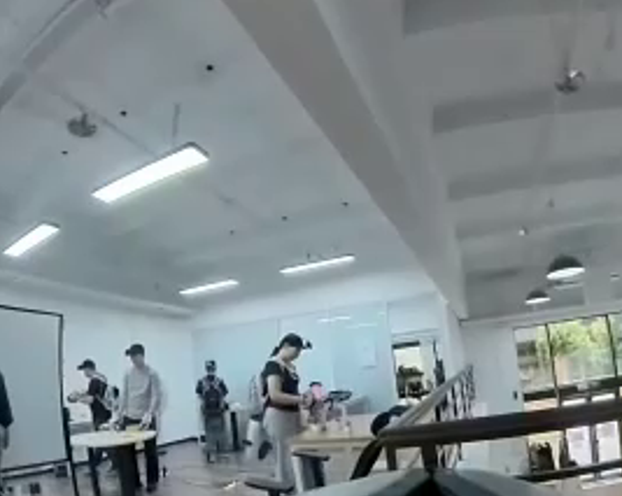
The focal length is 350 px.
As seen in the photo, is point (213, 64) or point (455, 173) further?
point (455, 173)

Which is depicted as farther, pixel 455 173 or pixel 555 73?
pixel 455 173

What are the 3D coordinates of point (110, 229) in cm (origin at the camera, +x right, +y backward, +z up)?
(-320.9, -574.3, 35.4)

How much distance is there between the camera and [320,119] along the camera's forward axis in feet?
4.517

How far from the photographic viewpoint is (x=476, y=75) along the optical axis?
308.8cm

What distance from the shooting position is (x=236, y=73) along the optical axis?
313.0 cm

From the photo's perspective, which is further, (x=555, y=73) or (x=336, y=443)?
(x=555, y=73)

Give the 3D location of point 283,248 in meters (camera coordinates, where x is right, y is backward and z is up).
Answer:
(-0.533, -6.962, 0.002)

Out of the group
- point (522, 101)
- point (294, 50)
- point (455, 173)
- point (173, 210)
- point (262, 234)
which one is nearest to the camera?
point (294, 50)

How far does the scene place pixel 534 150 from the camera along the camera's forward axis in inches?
155.29

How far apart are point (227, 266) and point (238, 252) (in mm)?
450

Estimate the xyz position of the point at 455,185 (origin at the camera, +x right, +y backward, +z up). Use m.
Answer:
(2.051, -4.885, 0.982)

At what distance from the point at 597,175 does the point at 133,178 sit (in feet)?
18.238

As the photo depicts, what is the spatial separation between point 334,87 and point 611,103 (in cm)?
363.7

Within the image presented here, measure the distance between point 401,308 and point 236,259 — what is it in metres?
3.416

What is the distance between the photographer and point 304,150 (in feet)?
14.095

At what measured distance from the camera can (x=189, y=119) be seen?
11.994 ft

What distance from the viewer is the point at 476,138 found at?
3.887 meters

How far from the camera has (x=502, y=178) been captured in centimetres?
463.7

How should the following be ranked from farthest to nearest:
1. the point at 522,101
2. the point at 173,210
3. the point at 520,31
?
the point at 173,210 > the point at 522,101 > the point at 520,31

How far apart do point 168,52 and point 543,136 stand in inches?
158.57

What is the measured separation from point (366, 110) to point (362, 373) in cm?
534.4

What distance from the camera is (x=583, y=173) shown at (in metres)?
4.081
